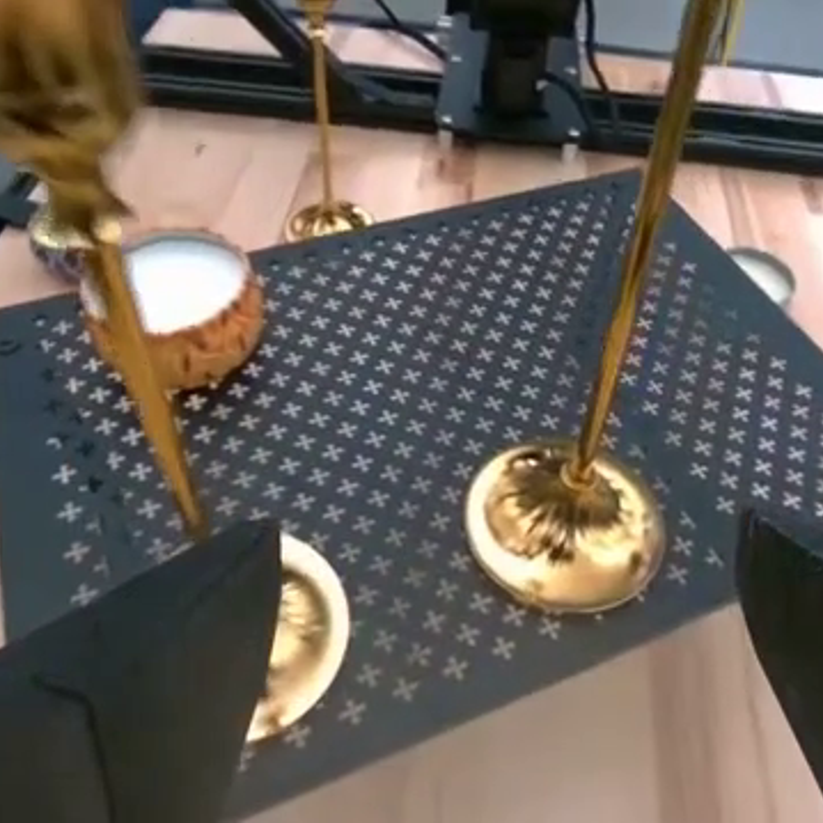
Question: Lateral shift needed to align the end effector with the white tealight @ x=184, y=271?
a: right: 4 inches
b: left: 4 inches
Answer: b

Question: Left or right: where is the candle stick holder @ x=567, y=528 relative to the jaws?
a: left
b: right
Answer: b

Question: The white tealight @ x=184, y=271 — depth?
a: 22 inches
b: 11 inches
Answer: b

